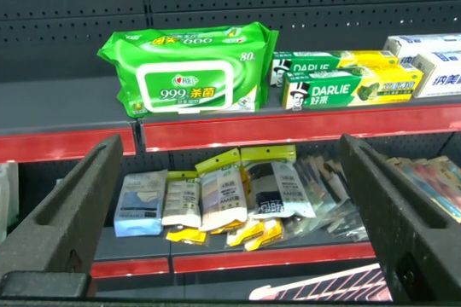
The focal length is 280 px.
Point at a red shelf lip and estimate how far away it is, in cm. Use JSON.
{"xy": [290, 127], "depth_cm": 40.4}
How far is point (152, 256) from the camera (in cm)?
69.3
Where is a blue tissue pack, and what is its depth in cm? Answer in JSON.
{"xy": [138, 211], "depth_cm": 72.7}
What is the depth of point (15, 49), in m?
0.585
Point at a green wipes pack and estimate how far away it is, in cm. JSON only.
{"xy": [192, 71], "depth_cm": 32.9}
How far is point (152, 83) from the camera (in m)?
0.339
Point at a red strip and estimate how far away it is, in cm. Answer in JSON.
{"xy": [53, 146], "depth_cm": 38.7}
